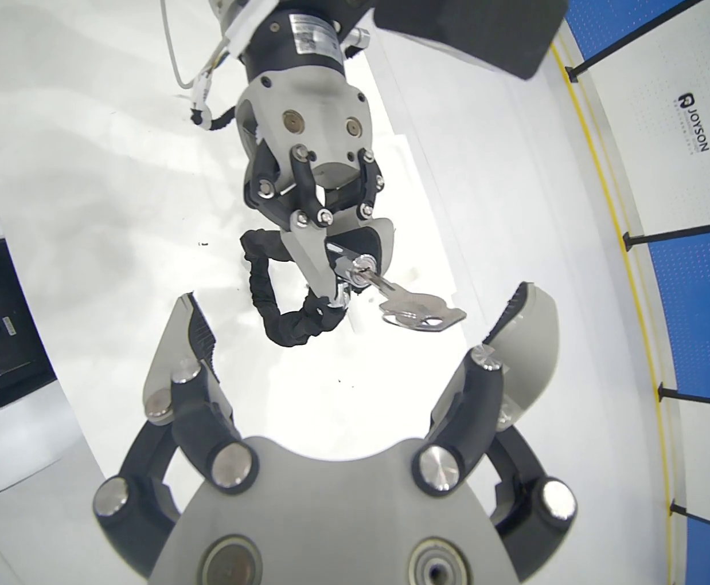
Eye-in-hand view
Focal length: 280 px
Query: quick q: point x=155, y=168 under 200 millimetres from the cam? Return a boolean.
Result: false
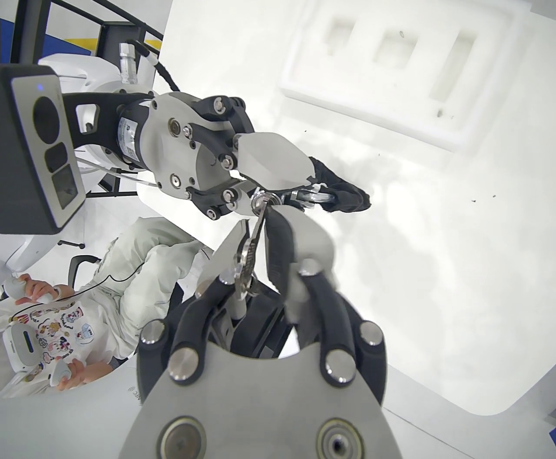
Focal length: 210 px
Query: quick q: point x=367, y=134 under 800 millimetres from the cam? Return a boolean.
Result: true
